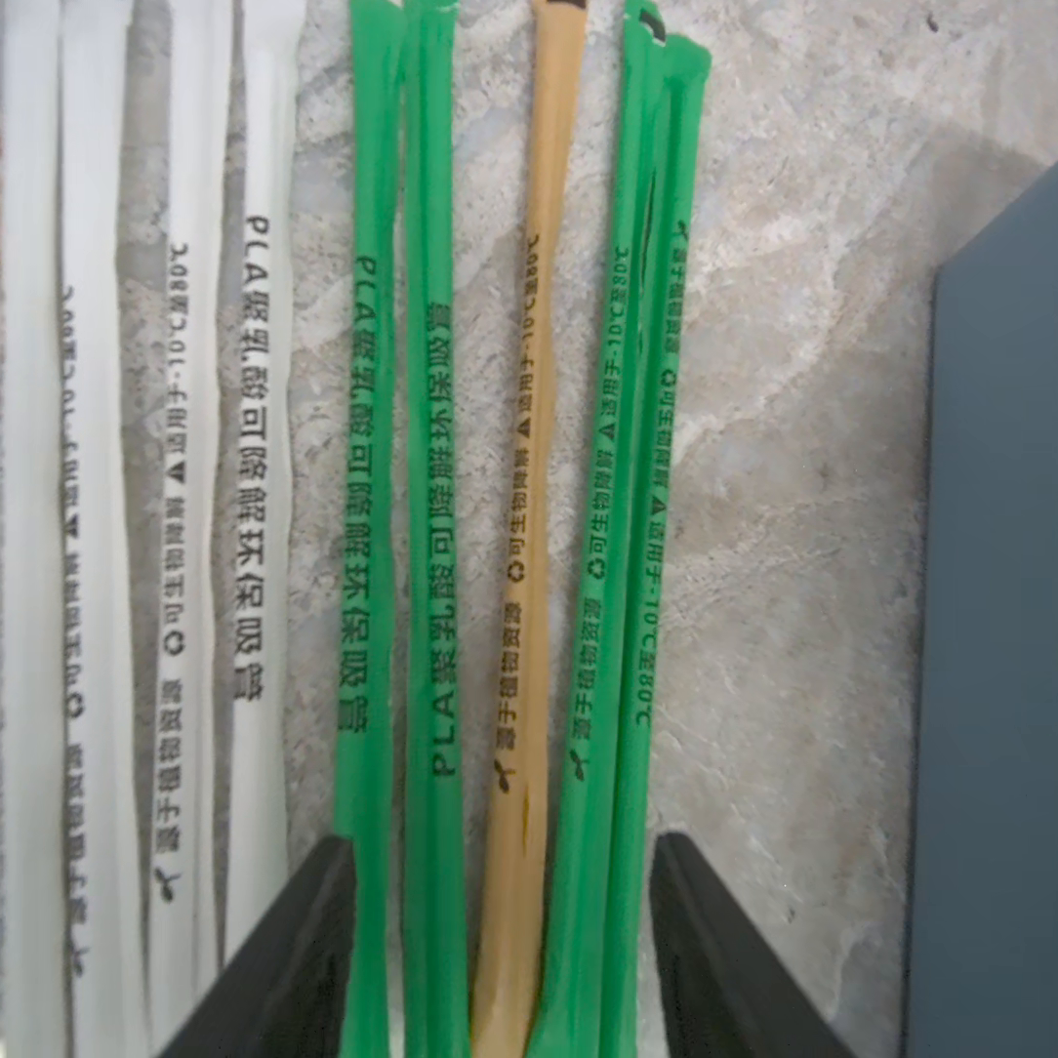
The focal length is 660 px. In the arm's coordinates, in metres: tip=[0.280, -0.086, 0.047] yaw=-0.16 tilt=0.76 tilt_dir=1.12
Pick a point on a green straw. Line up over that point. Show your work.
Green straw: pixel (433, 747)
Going straight down, the gripper lands at: (468, 812)
Error right in the image ≈ -0.007 m
Error up in the image ≈ 0.011 m
Image right, in the arm's axes = (cos(yaw), sin(yaw)) = (cos(-0.16), sin(-0.16)) = (0.987, -0.159)
Image up, in the arm's axes = (-sin(yaw), cos(yaw)) = (0.159, 0.987)
Move = error right × image right + error up × image up = -0.007 × (0.987, -0.159) + 0.011 × (0.159, 0.987) = (-0.005, 0.012) m
Goal = tip + move = (0.280, -0.086) + (-0.005, 0.012) = (0.275, -0.074) m
Distance to move = √((-0.005)² + 0.012²) = 0.013 m
Lined up already (within 0.02 m)? 0.013 < 0.02, so yes
